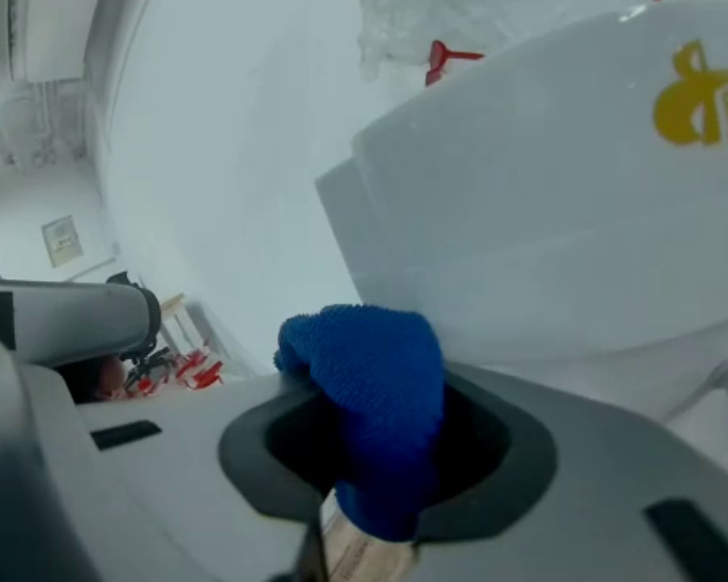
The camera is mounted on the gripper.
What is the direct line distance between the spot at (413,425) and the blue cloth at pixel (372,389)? 1.8 cm
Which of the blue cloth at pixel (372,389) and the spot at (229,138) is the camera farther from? the spot at (229,138)
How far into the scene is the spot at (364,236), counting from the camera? 9.2 cm
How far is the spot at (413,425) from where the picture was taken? 7.4 cm
